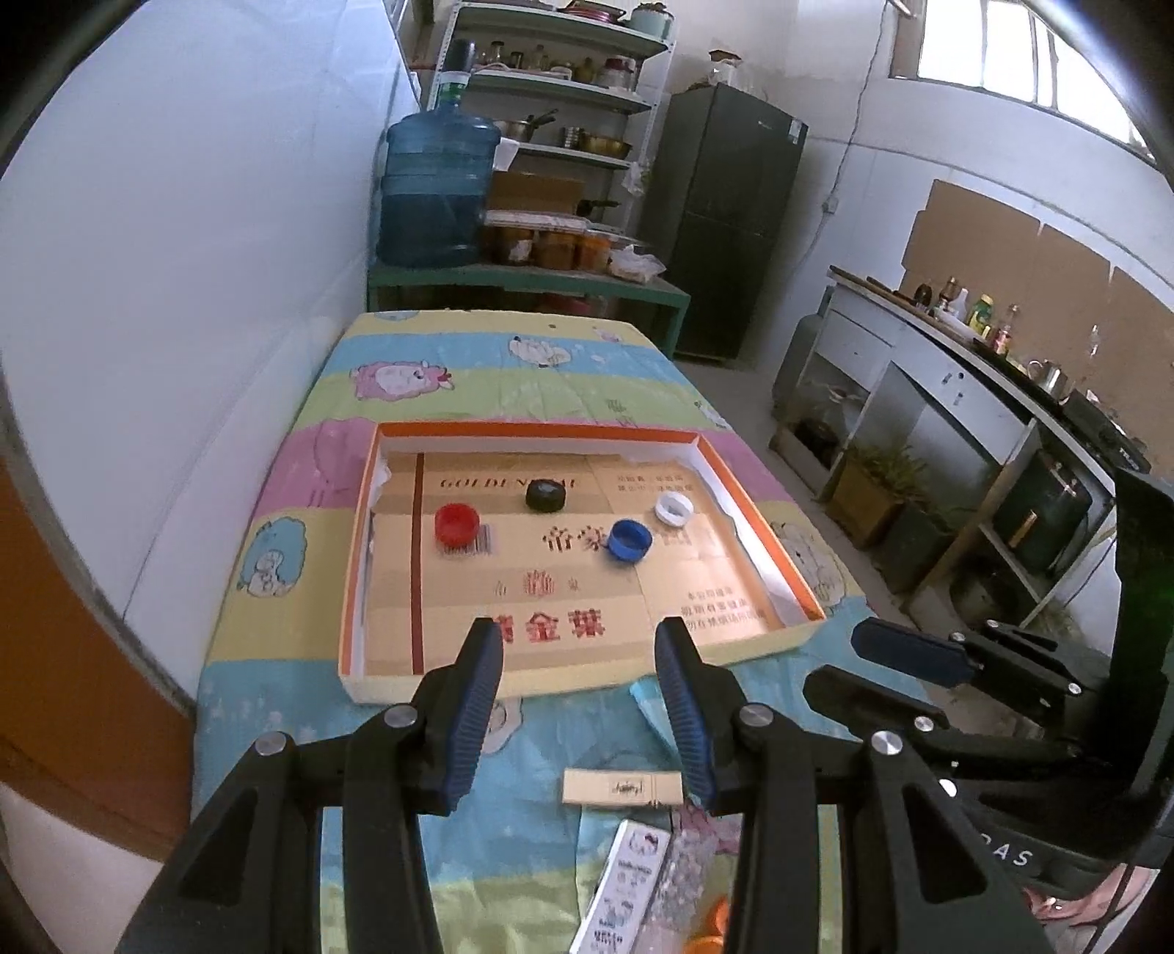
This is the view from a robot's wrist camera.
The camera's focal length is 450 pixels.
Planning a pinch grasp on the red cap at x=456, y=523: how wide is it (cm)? around 3.0 centimeters
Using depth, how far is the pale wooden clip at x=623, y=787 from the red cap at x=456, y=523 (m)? around 0.193 meters
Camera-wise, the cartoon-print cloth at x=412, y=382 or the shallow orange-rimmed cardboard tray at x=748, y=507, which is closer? the shallow orange-rimmed cardboard tray
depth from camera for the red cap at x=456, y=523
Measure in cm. around 29.1 centimeters
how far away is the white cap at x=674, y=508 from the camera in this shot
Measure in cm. around 36.2 centimeters
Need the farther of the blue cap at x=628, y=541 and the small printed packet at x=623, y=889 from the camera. the blue cap
